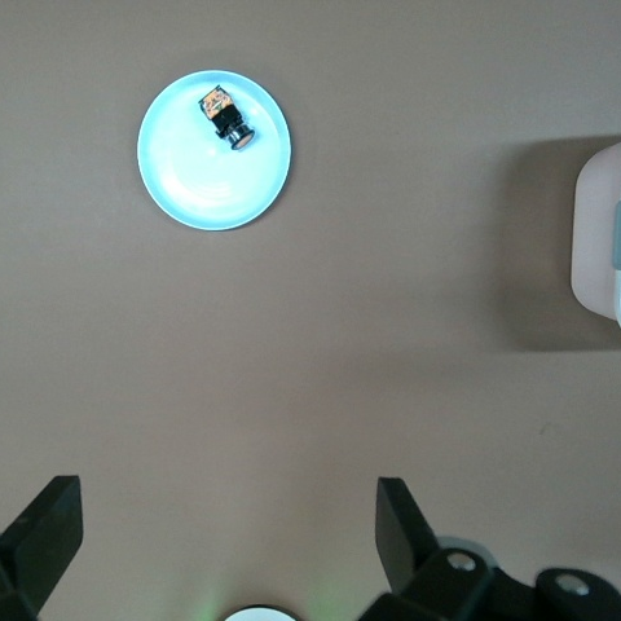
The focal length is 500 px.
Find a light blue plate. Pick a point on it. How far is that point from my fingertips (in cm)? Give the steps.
Where the fingertips would meet: pixel (228, 505), depth: about 16.4 cm
Light blue plate: pixel (211, 186), depth: about 61.6 cm
Ahead = object depth - fingertip depth = 61.6 - 16.4 = 45.2 cm
Right of the fingertips: about -5.0 cm
Down from the fingertips: about -22.1 cm
Distance = sqrt(ahead^2 + right^2 + down^2) = sqrt(45.2^2 + (-5.0)^2 + (-22.1)^2) = 50.6 cm
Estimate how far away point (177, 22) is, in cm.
59.4
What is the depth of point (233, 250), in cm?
63.5
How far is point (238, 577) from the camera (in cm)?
71.4
